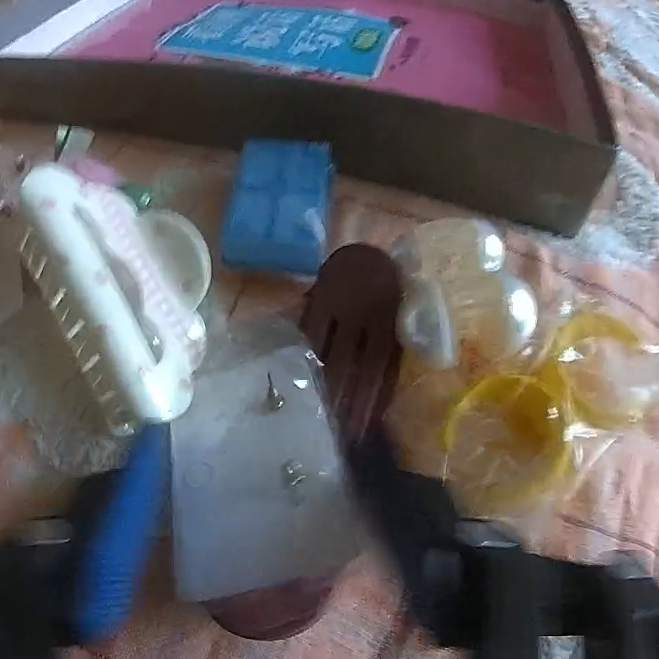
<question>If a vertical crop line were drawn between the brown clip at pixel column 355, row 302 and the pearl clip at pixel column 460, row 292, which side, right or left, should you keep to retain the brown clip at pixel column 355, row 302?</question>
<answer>left</answer>
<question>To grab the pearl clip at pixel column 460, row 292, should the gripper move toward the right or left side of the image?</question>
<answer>right</answer>
